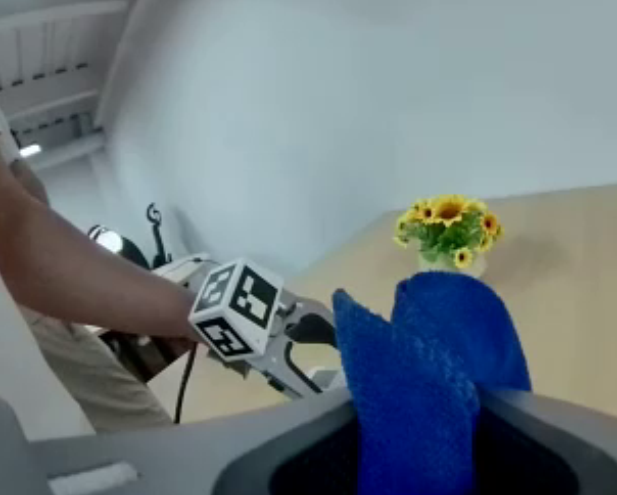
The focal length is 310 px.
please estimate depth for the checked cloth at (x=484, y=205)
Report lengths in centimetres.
checked cloth not visible

How far does the fuzzy blue cloth at (x=423, y=385) lie from the point of view of this shot in centimetres?
8.2

Say which is nearer to the lens: the point at (x=599, y=401) or the point at (x=240, y=33).
point at (x=599, y=401)

For this image, determine the depth of the point at (x=428, y=146). Report lengths in centimetres.
95.2

